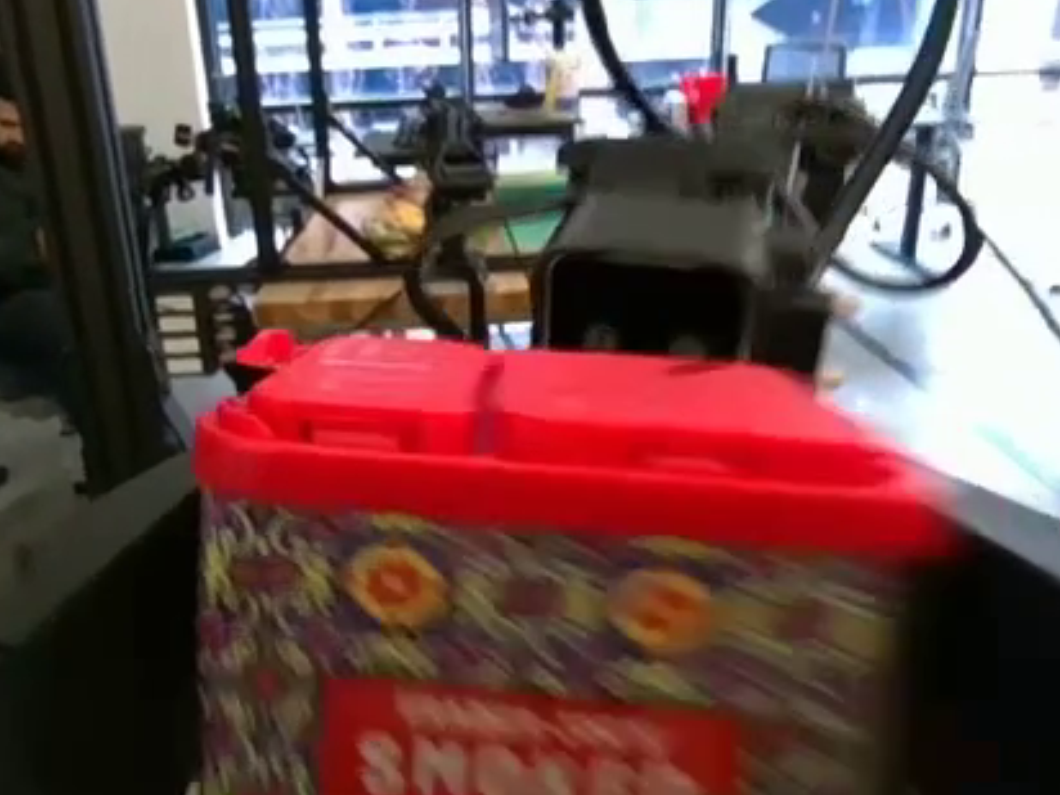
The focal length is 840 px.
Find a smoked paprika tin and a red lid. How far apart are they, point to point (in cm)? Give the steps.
Smoked paprika tin: at (562, 557), depth ≈ 7.1 cm
Red lid: at (593, 443), depth ≈ 7.5 cm
Gap in the image plane ≈ 1.0 cm
Depth gap = 7.5 - 7.1 = 0.4 cm
Total distance = √(gap in the image plane² + depth gap²) = √(1.0² + 0.4²) = 1.1 cm
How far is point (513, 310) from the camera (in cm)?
151.2
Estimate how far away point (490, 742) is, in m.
0.072
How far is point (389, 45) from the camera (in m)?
3.737
